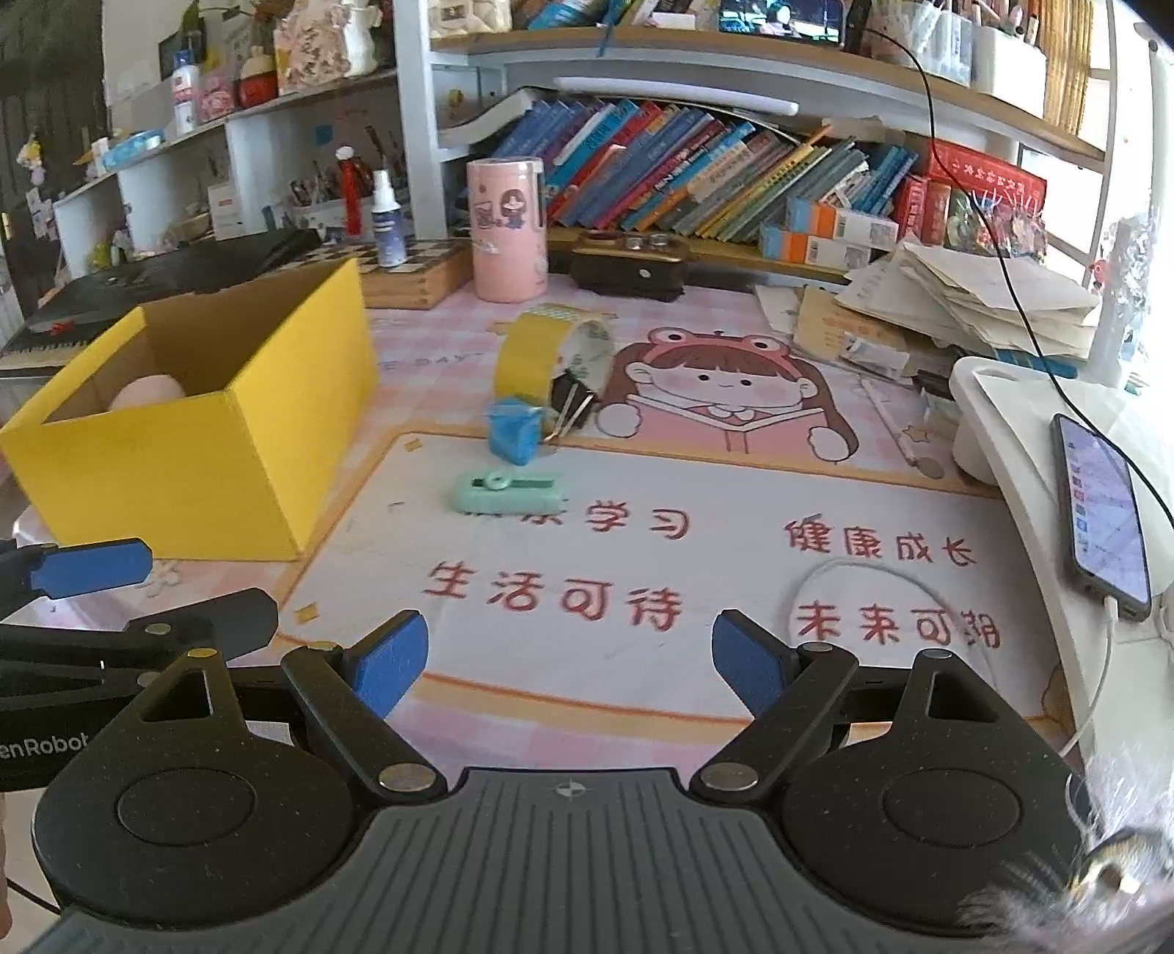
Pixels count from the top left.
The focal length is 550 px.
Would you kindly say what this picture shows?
It shows a robot gripper in front of a cluttered desk with a decorated mat, a yellow box, a few small items and shelves of books behind.
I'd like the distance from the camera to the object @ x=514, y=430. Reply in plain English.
Its depth is about 35.1 cm.
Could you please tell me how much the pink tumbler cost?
I'm sorry, but I can't tell its price from a photo.
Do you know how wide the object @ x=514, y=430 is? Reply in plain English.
My estimate is 3.7 cm.
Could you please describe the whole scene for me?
A dark gripper with blue pads reaches over a desk covered by a mat with a cartoon girl and red Chinese writing. An open yellow box stands on the left, a roll of yellow tape and small items lie near the middle, and a phone is plugged in on the right. Behind them are a pink tumbler, stacked papers and shelves filled with books and other belongings.
